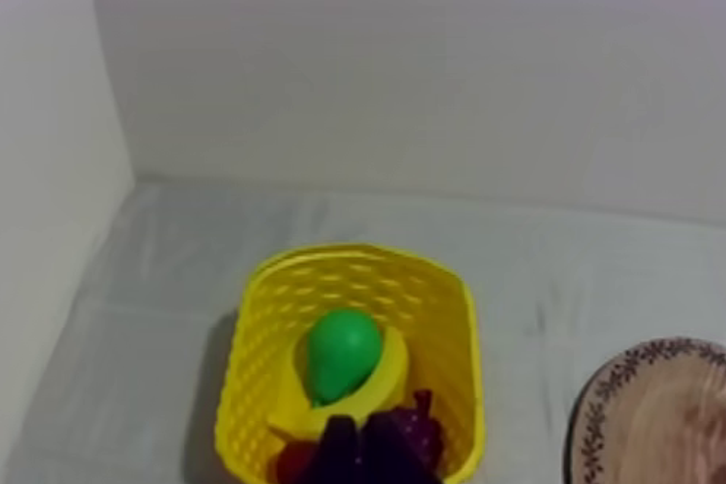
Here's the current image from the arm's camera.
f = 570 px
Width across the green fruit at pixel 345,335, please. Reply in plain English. 6.1 centimeters
